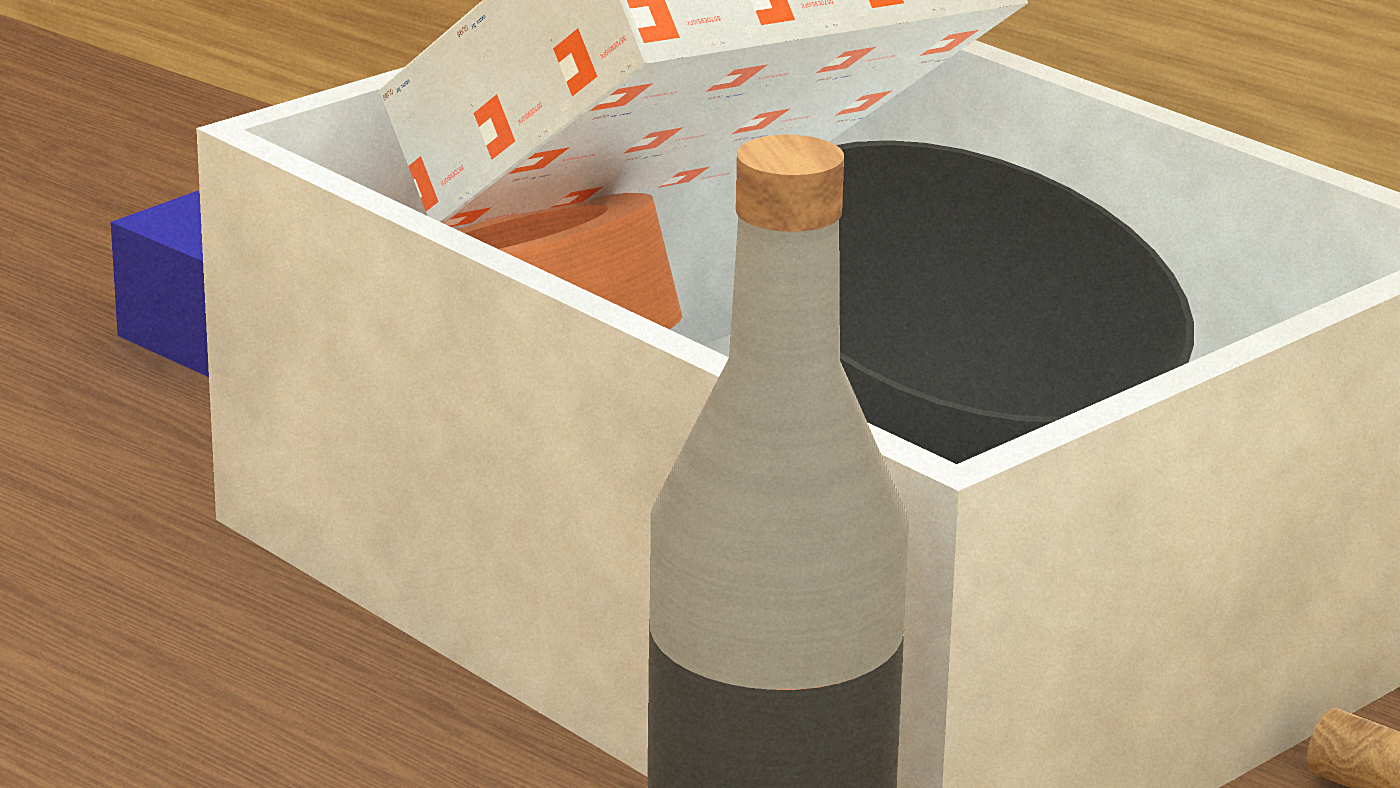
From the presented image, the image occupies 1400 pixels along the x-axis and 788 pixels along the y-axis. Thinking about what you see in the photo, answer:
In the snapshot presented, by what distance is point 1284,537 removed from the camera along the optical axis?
4.001ft

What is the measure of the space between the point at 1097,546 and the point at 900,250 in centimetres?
18.0

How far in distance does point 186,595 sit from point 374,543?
8.2cm

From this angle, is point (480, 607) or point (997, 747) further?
point (480, 607)

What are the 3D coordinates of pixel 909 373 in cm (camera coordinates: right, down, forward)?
(7.5, -0.7, 124.9)

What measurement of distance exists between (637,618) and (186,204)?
43.4 centimetres

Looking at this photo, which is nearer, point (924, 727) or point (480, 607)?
point (924, 727)

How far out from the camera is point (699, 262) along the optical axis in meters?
1.54

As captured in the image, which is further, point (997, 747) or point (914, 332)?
point (914, 332)

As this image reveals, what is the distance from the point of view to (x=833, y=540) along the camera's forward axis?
1.00 metres

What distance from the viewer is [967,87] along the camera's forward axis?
56.52 inches

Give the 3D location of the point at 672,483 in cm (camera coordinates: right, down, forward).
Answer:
(-0.8, 2.6, 101.7)

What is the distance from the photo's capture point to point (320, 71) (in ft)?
6.20

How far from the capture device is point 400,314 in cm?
127.5

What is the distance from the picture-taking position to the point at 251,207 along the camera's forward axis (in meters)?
1.33

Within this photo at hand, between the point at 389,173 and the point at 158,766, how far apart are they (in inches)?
10.94

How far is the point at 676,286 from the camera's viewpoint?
1540 mm
